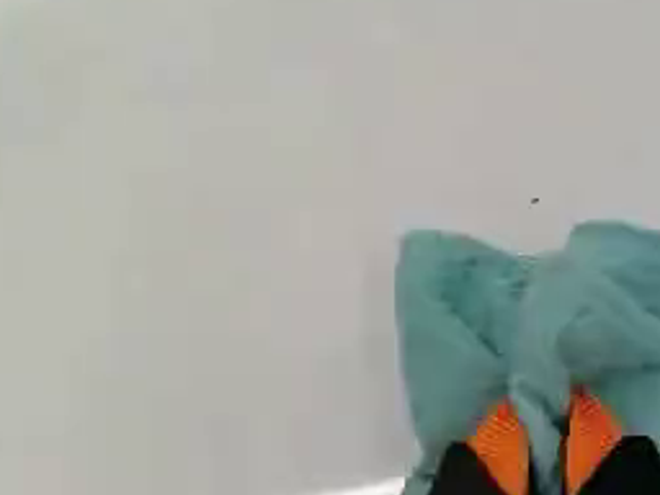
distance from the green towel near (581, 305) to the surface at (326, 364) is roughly 15.5 centimetres
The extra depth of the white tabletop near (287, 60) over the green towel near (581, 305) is 24.9 centimetres.
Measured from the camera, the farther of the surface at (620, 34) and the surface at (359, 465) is the surface at (620, 34).
